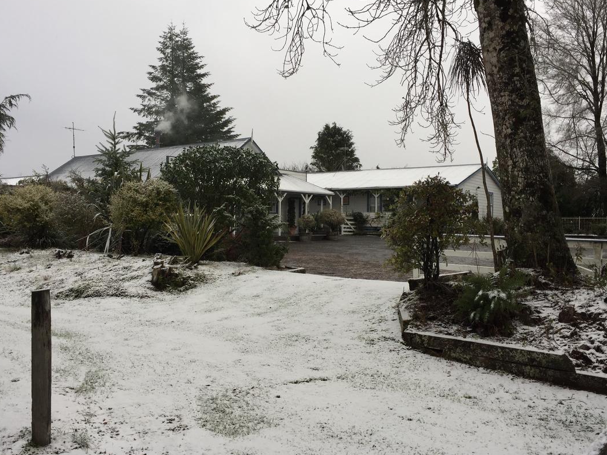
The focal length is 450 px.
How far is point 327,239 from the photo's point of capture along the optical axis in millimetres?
25459

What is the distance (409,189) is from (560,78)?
79.0 feet

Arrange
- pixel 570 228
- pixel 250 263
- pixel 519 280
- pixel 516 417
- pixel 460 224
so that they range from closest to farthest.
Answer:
1. pixel 516 417
2. pixel 519 280
3. pixel 460 224
4. pixel 250 263
5. pixel 570 228

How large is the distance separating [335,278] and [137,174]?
7.56 metres

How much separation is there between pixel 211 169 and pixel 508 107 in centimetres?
791

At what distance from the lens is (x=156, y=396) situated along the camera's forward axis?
12.0 feet

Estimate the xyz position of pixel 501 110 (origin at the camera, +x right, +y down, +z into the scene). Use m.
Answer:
(2.62, -1.56, 5.86)

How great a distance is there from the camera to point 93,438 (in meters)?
2.92

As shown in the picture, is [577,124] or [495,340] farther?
[577,124]

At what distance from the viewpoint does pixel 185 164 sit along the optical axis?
1207 cm

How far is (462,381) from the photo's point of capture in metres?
3.90

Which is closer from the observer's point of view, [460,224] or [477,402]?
[477,402]

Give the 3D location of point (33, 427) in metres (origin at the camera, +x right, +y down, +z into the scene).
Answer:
(-1.65, 1.22, 2.77)

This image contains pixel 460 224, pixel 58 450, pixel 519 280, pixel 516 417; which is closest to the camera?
pixel 58 450

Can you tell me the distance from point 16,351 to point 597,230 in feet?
75.3

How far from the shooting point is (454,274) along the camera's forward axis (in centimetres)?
707

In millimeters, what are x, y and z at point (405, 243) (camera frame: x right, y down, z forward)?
(1357, 217, 5920)

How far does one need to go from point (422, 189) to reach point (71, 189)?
45.2 feet

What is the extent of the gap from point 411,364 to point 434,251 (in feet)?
6.80

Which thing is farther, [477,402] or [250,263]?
[250,263]

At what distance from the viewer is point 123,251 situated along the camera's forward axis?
1129cm

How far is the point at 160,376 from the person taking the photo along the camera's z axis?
13.6ft

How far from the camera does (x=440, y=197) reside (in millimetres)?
5720
